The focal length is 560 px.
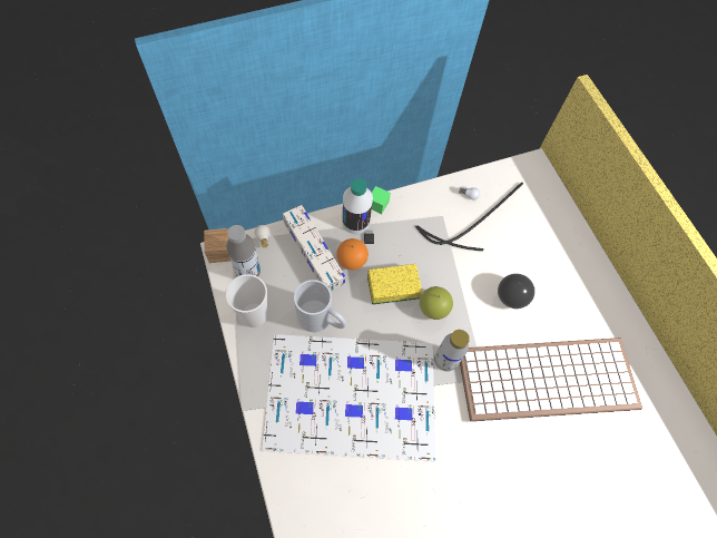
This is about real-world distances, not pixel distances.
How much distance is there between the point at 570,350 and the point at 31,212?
179.7 cm

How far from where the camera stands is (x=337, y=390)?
100.1 centimetres

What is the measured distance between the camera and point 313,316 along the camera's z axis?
974mm

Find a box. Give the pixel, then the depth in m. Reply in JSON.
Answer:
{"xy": [313, 247], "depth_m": 1.083}

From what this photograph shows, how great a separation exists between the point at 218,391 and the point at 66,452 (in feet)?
1.52

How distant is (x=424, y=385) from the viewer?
1.01 meters

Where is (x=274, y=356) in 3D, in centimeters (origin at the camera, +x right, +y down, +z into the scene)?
(-15.6, 16.2, 102.2)

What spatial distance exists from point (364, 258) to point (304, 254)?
0.397 feet

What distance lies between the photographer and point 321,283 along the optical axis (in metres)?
0.99

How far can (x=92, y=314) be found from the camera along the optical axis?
1747mm

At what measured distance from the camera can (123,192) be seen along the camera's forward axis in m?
1.95

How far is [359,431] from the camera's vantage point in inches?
38.26

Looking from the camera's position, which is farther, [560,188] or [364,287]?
[560,188]

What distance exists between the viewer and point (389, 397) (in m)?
1.00

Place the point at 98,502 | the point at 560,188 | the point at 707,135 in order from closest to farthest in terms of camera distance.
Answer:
the point at 560,188 → the point at 98,502 → the point at 707,135

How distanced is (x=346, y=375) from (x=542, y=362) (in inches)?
13.89

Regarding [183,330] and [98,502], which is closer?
[98,502]

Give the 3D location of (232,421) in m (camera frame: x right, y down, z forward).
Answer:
(-0.374, 0.450, 1.626)

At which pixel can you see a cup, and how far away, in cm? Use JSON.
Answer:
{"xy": [247, 299], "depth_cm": 104.2}
